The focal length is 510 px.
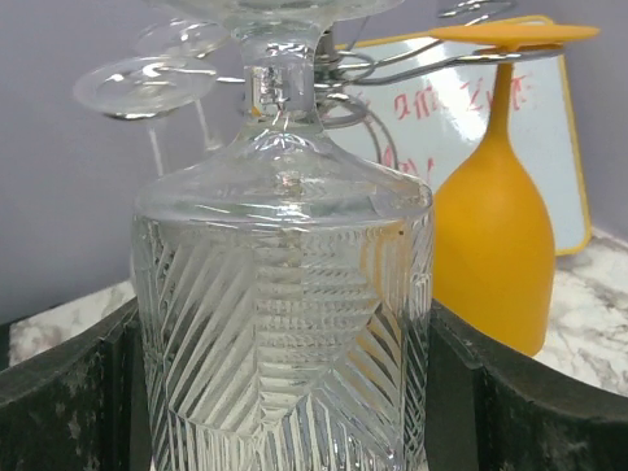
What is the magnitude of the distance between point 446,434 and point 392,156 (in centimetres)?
51.0

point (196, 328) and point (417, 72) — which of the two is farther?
point (417, 72)

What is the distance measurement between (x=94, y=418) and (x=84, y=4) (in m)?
0.598

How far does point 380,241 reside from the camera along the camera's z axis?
9.1cm

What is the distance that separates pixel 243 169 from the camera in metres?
0.099

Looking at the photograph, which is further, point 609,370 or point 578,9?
point 578,9

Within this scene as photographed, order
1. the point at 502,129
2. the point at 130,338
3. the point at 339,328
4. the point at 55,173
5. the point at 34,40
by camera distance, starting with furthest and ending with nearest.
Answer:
the point at 55,173 > the point at 34,40 > the point at 502,129 > the point at 130,338 > the point at 339,328

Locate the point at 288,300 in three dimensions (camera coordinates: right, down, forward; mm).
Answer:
(-4, 11, 89)

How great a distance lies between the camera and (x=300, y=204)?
8.9cm

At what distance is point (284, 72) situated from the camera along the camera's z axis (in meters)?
0.101

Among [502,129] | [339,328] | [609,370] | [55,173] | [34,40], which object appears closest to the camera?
[339,328]

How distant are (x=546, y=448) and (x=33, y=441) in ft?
0.235

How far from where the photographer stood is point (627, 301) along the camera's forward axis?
54.4 cm

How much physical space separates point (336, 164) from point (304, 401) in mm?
45

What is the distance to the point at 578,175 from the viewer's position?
0.584 m

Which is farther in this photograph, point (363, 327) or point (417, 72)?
point (417, 72)

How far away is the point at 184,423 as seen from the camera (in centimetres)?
9.8

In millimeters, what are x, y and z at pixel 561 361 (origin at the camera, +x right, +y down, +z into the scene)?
(240, 122, 493)

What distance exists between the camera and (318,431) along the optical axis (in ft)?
0.309

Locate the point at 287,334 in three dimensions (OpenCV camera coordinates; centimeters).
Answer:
(-0.5, 1.8, 9.1)

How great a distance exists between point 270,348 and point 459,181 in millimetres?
197

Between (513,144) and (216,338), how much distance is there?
568 millimetres

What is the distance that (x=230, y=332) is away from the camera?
9.2cm
